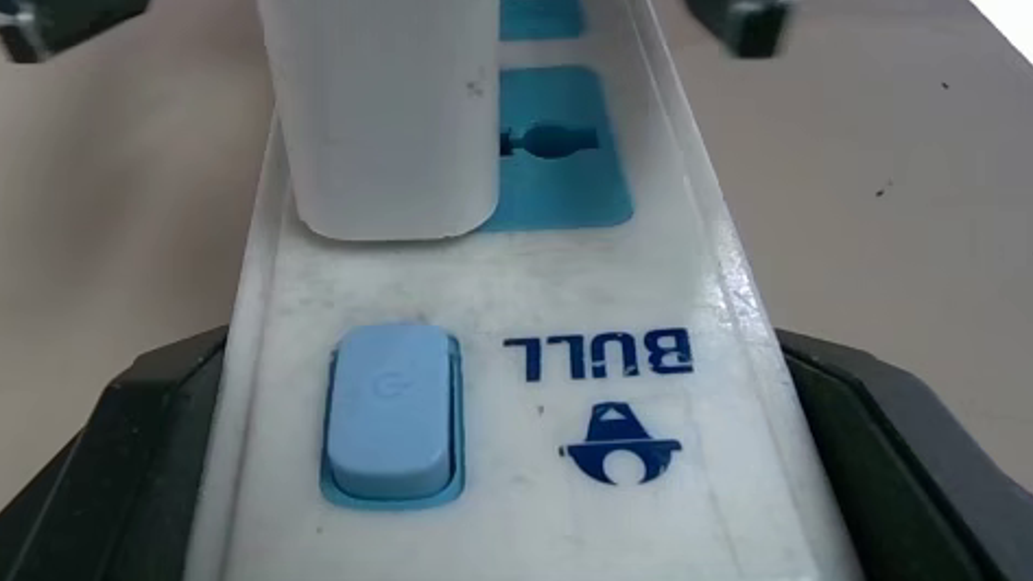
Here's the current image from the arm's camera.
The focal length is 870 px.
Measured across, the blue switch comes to 1.3 centimeters.
